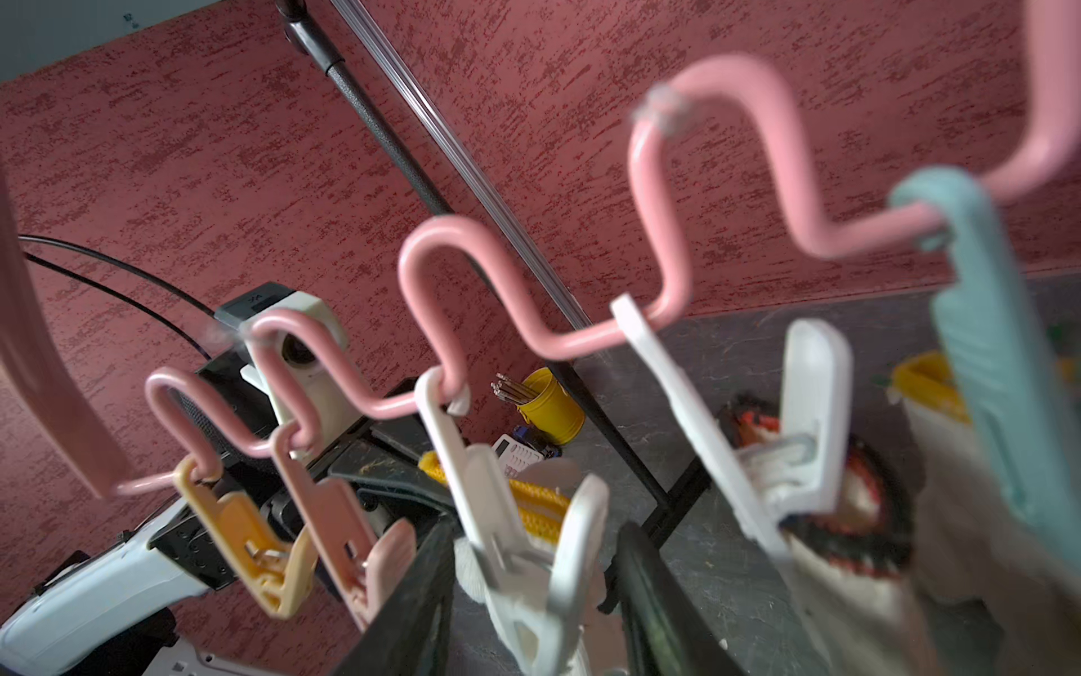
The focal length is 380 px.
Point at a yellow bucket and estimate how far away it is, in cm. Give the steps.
Pixel: (553, 414)
Edge pixels: (524, 380), (572, 438)
Size in pixels = sqrt((572 - 524)^2 + (438 - 380)^2) = 75 px
Real size ≈ 14.7 cm
Depth = focal length * real size / size in pixels = 380 * 14.7 / 75 = 74.5 cm
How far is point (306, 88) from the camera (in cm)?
71.6
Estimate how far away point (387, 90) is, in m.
0.802
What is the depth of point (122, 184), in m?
0.566
